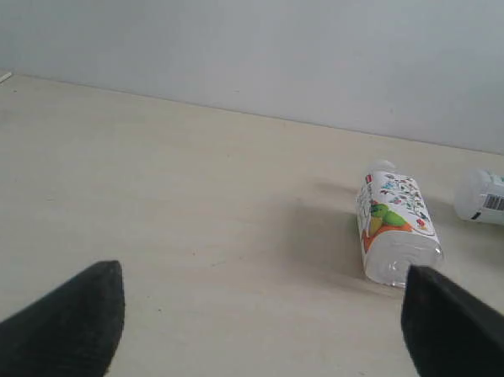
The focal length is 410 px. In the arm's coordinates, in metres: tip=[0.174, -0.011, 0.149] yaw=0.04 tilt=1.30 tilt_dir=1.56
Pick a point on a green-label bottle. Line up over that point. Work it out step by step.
Green-label bottle: pixel (501, 200)
Spot straight below the gripper: below the picture
Error right in the picture ≈ 0.295 m
Error up in the picture ≈ 0.292 m
Picture right, in the arm's axes = (cos(yaw), sin(yaw)) = (cos(0.04), sin(0.04)) = (0.999, 0.040)
Picture up, in the arm's axes = (-sin(yaw), cos(yaw)) = (-0.040, 0.999)
Move = error right × picture right + error up × picture up = 0.295 × (0.999, 0.040) + 0.292 × (-0.040, 0.999) = (0.283, 0.304) m
Goal = tip + move = (0.174, -0.011) + (0.283, 0.304) = (0.457, 0.293) m
Distance to move = √(0.283² + 0.304²) = 0.415 m
Already lined up (within 0.02 m)? 0.415 ≥ 0.02, so no
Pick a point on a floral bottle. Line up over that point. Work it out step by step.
Floral bottle: pixel (394, 229)
Spot straight below the gripper: below the picture
Error right in the picture ≈ 0.135 m
Error up in the picture ≈ 0.190 m
Picture right, in the arm's axes = (cos(yaw), sin(yaw)) = (cos(0.04), sin(0.04)) = (0.999, 0.040)
Picture up, in the arm's axes = (-sin(yaw), cos(yaw)) = (-0.040, 0.999)
Move = error right × picture right + error up × picture up = 0.135 × (0.999, 0.040) + 0.190 × (-0.040, 0.999) = (0.127, 0.195) m
Goal = tip + move = (0.174, -0.011) + (0.127, 0.195) = (0.301, 0.184) m
Distance to move = √(0.127² + 0.195²) = 0.233 m
Already lined up (within 0.02 m)? 0.233 ≥ 0.02, so no
